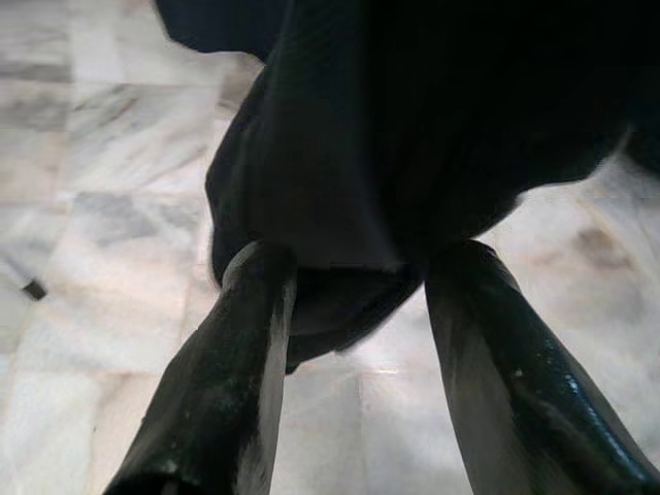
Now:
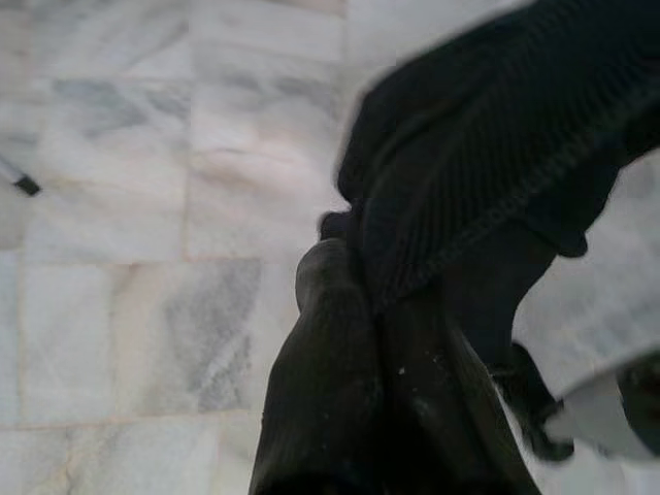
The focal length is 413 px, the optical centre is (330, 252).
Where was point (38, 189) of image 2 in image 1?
[45, 293]
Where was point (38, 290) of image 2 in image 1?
[24, 398]
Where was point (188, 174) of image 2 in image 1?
[190, 285]
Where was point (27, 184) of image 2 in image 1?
[35, 288]
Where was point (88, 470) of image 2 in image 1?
out of view
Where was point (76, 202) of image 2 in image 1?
[79, 308]
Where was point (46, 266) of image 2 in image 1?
[38, 373]
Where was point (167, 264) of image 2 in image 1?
[159, 376]
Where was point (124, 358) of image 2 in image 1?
[100, 479]
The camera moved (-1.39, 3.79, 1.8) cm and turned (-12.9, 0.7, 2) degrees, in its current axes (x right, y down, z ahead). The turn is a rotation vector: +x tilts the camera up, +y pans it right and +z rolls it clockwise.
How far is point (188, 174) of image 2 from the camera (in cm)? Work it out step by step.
Same point in image 1: (190, 285)
Lens distortion: small
Corrected for the turn = (190, 285) rotated by (12.9, -0.7, -2) degrees = (183, 197)
Shift in y = 197 - 174 = 23 px
Pixels from centre = 197 - 252 = -55 px
Depth = (focal length × move down - pixels from centre × move ahead) / shift = (413 × 3.79 - (-55) × 1.8) / 23 = (1565.27 - (-99)) / 23 = 1664.27 / 23 = 72.4 cm
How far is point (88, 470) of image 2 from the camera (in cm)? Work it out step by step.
Same point in image 1: out of view, so can't triangulate
Depth ≈ 61.2 cm
